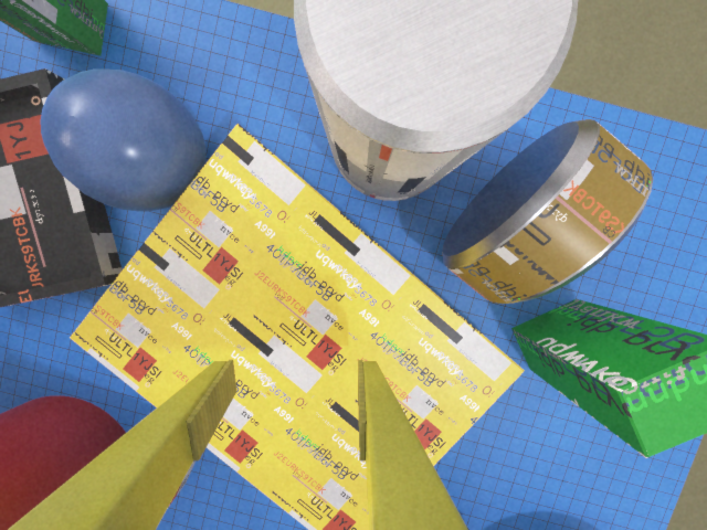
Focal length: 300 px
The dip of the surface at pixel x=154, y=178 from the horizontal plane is 62 degrees.
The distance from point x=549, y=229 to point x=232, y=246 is 13.8 centimeters.
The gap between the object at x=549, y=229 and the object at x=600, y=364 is 3.8 centimeters.
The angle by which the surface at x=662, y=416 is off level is 0 degrees.
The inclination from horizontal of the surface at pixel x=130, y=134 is 37 degrees.
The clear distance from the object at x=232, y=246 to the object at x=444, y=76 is 1.7 centimeters.
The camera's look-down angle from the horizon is 85 degrees.
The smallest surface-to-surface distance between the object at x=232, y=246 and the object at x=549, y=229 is 1.4 centimeters.
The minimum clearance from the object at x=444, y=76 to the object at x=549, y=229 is 2.4 centimeters.
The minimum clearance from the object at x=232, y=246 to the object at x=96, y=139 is 0.4 centimeters.
